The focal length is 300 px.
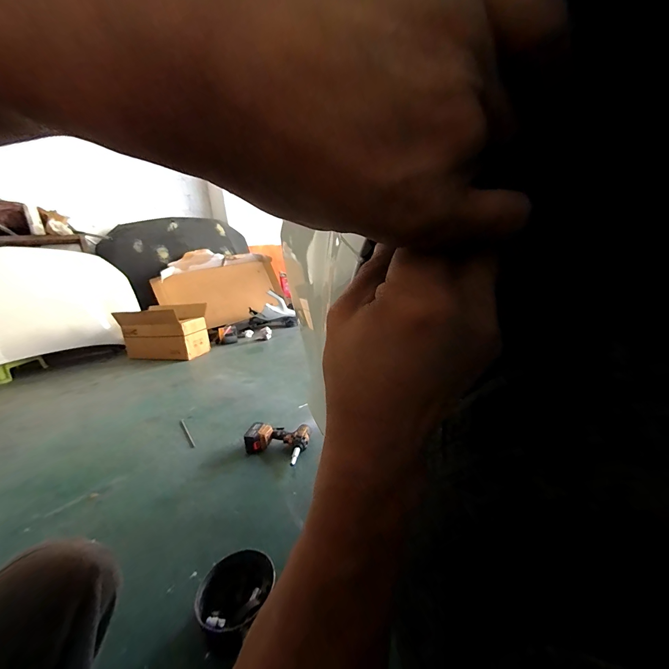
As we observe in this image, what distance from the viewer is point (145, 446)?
1.247 m

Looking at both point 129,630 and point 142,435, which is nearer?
point 129,630

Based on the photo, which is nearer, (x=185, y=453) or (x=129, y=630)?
(x=129, y=630)

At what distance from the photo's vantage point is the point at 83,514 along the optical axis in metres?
0.947

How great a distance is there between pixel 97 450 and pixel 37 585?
1208 millimetres

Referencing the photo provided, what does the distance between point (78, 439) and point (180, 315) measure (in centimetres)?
134.9

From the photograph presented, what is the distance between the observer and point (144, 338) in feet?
7.801

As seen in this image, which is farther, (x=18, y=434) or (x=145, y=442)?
(x=18, y=434)

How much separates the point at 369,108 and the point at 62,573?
47.5cm

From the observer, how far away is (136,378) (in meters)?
2.072

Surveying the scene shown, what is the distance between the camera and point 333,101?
79 mm

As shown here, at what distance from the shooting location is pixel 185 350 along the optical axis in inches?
91.71

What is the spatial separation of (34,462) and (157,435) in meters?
0.472

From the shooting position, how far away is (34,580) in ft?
0.980

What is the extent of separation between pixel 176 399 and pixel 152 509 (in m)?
0.780

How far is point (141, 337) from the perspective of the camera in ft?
7.848

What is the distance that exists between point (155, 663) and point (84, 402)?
167.1 centimetres

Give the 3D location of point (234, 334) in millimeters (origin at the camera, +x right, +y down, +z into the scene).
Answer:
(-889, -2, 2671)

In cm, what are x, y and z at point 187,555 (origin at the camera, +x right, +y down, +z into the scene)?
(-36.8, 55.4, 75.4)

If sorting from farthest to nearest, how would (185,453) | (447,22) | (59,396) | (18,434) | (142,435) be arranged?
1. (59,396)
2. (18,434)
3. (142,435)
4. (185,453)
5. (447,22)

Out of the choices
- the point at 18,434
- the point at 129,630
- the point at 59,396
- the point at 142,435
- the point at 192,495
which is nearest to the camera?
the point at 129,630

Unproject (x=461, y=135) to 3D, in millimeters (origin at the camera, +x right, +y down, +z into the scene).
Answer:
(38, -60, 90)

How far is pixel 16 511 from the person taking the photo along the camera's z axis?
38.96 inches
